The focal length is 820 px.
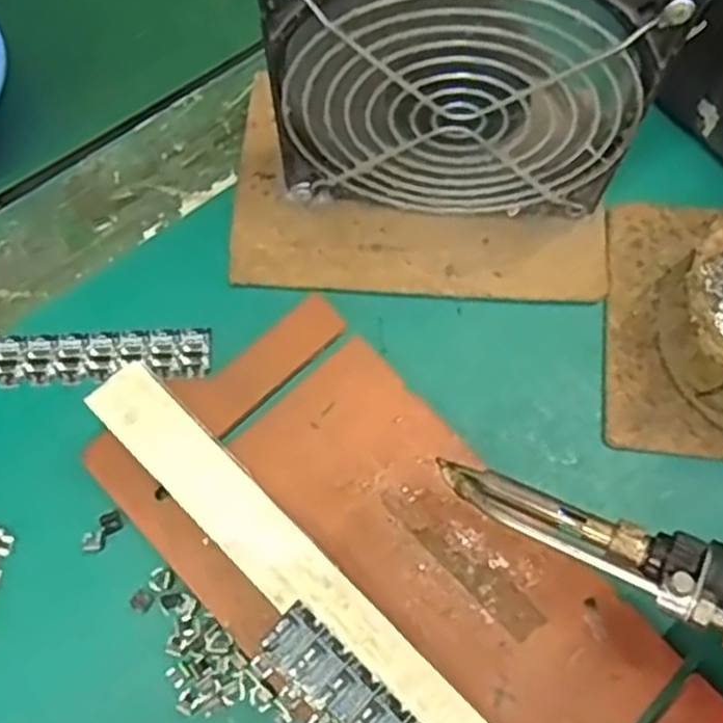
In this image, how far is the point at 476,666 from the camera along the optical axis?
10.31 inches

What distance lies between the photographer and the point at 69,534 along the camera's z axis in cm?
27.9

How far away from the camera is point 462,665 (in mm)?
262

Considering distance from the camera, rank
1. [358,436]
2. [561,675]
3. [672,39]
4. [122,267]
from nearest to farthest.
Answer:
[672,39] → [561,675] → [358,436] → [122,267]

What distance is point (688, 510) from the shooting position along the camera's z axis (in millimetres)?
289

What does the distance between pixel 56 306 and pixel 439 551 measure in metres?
0.167

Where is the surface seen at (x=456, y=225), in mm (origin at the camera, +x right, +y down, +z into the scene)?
(38, -53, 320)

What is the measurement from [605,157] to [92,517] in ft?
0.696

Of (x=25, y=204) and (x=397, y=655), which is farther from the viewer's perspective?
(x=25, y=204)

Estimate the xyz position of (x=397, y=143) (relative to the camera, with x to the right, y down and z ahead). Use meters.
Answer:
(0.012, -0.074, 0.277)

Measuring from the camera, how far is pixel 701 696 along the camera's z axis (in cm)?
25.9

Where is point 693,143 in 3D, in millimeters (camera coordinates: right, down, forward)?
(139, -91, 336)

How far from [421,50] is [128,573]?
0.189m

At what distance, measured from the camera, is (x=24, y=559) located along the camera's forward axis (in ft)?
0.910

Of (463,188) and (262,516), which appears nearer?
(262,516)

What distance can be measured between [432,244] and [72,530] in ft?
0.542

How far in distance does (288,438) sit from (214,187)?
111mm

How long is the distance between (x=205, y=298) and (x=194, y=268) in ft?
0.046

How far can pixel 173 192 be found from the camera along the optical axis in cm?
32.7

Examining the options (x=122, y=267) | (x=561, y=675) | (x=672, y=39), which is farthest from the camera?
(x=122, y=267)

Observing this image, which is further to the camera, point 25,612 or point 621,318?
point 621,318

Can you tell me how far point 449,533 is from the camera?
0.276m

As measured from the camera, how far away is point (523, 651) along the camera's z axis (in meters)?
0.263
